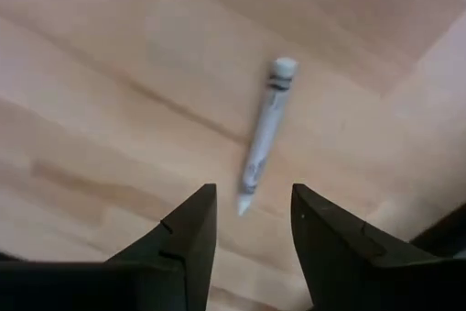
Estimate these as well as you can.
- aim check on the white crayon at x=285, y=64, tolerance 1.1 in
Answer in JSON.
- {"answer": false}
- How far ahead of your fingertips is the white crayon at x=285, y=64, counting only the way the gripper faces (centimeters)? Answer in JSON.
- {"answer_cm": 3.3}
